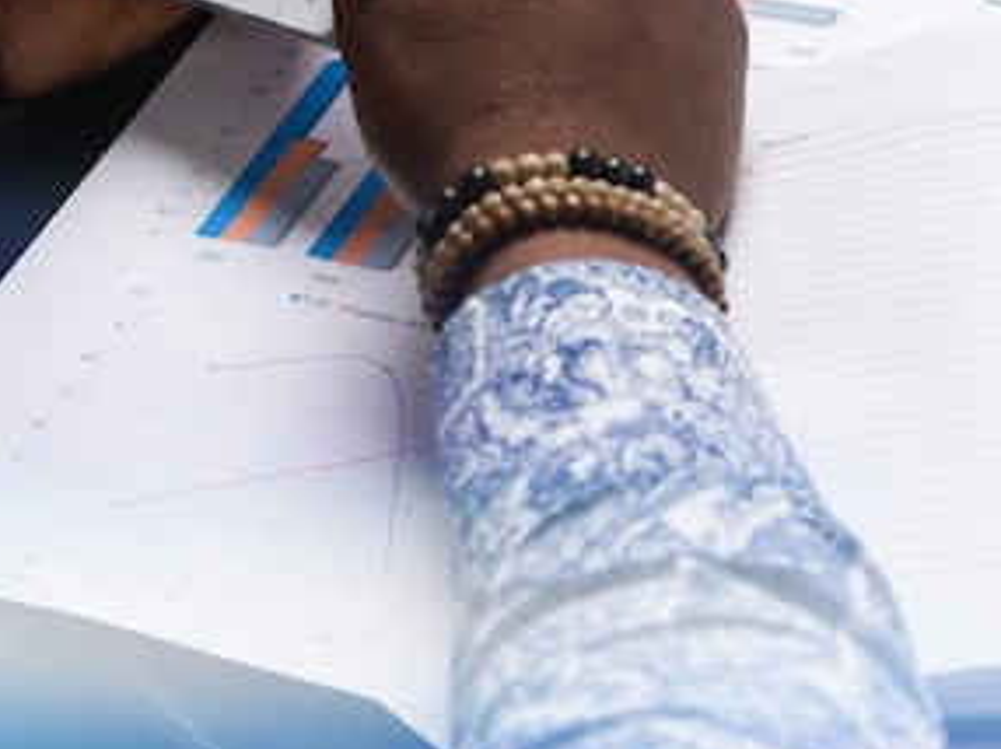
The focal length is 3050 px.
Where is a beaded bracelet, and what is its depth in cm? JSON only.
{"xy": [554, 208], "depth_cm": 67.8}
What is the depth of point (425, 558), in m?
0.678
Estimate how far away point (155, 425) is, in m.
0.720
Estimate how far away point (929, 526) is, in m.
0.649
